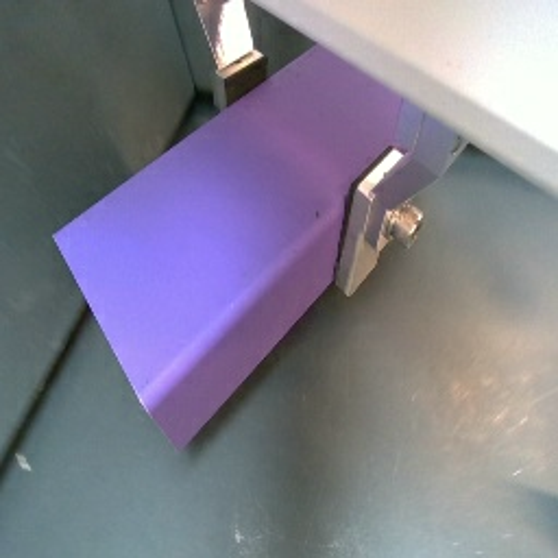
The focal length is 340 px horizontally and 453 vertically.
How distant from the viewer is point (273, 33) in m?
0.206

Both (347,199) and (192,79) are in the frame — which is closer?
(347,199)

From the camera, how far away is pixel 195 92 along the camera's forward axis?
22.2 centimetres

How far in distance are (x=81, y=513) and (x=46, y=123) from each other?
124 mm

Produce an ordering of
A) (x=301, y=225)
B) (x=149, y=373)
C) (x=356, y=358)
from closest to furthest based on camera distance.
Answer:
(x=149, y=373) → (x=301, y=225) → (x=356, y=358)

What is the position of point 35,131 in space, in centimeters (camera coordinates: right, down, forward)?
(-10.3, -4.9, 14.7)

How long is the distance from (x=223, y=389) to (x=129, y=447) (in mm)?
42

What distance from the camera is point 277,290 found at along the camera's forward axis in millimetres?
117

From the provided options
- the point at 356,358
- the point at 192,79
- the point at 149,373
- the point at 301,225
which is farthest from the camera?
the point at 192,79

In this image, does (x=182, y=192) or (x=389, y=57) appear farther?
(x=182, y=192)

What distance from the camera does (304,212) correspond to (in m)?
0.121

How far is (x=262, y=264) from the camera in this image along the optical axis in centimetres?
11.2

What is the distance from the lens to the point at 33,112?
14.8 cm

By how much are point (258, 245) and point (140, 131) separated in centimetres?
11.0

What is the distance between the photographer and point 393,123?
5.59 inches

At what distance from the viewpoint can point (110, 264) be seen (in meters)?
0.113

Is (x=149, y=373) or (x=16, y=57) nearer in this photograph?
(x=149, y=373)

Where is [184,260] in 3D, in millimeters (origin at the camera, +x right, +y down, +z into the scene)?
(-29, -5, 114)

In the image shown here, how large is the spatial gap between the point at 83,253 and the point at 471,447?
149mm

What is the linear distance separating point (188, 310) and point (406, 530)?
0.092 m

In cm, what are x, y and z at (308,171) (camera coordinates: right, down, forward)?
(1.4, -3.2, 13.0)

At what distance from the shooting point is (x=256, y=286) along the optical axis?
10.9 cm

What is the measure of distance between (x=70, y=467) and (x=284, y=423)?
3.21 inches
